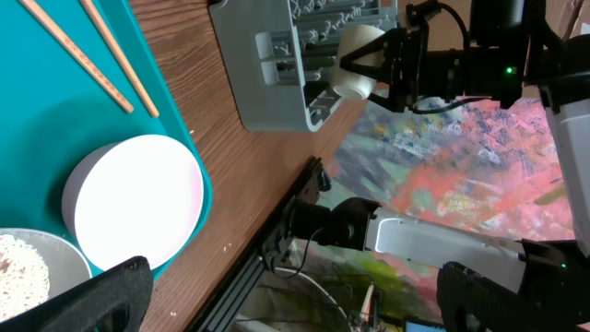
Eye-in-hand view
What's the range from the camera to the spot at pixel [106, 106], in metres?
The depth is 0.257 metres.
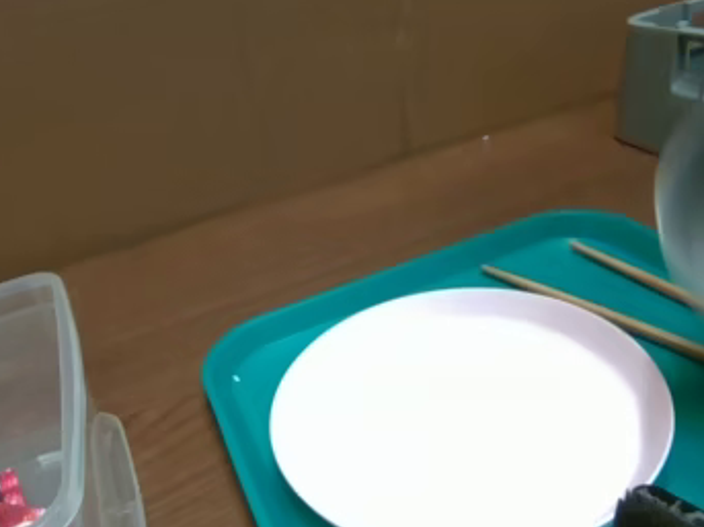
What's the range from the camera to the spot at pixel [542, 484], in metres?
The depth is 0.294 metres.
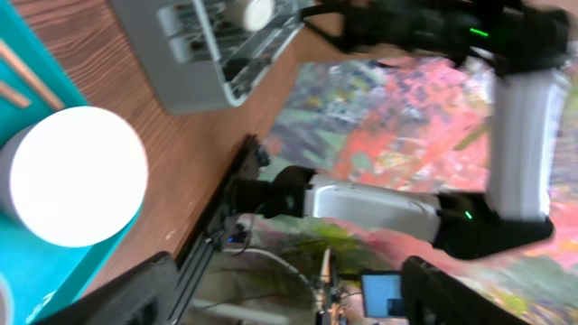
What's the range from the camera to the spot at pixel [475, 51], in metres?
The depth is 0.323 metres.
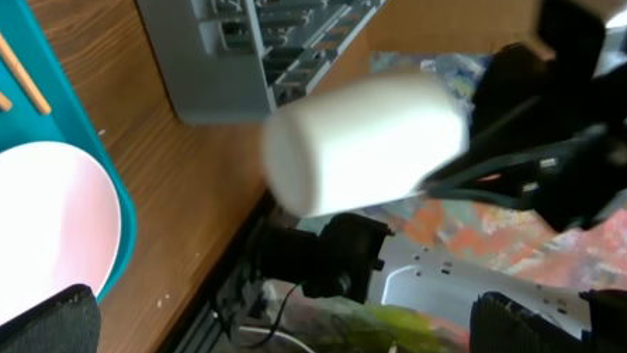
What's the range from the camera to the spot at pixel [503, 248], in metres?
The depth is 1.151 metres.
